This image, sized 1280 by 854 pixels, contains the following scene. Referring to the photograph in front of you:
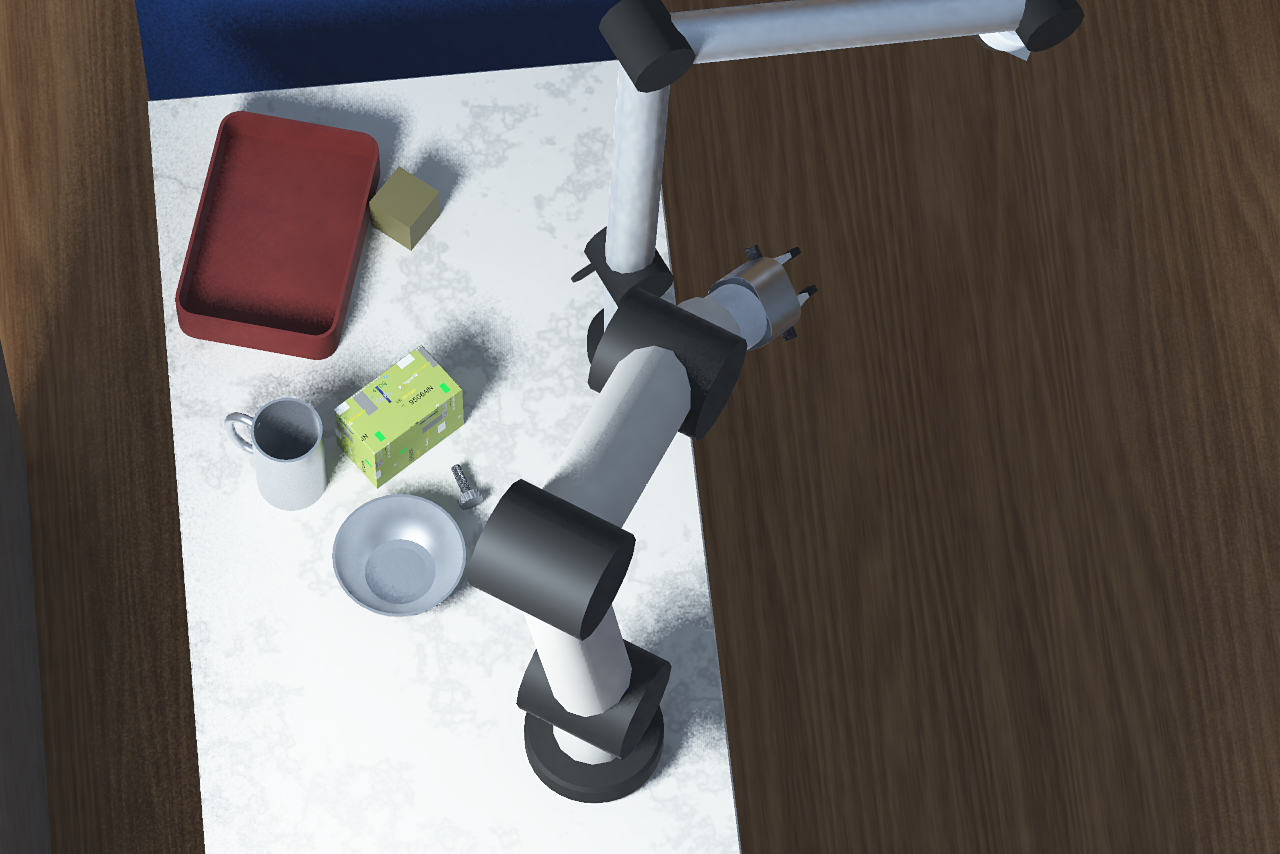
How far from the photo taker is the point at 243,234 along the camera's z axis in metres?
5.776

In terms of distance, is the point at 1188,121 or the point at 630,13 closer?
the point at 630,13

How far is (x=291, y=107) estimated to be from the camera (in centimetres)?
584.1

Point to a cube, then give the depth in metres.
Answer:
[405, 208], 5.736 metres

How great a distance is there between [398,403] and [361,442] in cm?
5.3

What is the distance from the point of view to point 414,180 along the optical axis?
5.750m

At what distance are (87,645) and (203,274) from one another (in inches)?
34.13

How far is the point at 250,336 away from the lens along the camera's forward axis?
569.9 cm

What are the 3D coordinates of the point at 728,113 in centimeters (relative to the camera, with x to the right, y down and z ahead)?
(10.5, -37.2, 680.0)

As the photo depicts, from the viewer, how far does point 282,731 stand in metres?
5.548

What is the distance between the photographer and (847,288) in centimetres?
670.1

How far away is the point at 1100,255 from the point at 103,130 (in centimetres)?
118.7

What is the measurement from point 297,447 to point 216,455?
0.265 feet

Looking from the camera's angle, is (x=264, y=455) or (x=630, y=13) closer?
(x=630, y=13)

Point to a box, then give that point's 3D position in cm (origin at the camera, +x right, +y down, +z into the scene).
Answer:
[399,416], at (-23.5, -1.0, 560.2)

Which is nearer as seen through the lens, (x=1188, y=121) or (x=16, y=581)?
(x=16, y=581)

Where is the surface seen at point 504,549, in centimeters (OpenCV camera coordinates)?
(-11.7, 10.6, 494.9)

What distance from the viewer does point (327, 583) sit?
5.615 metres

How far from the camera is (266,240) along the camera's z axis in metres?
5.773
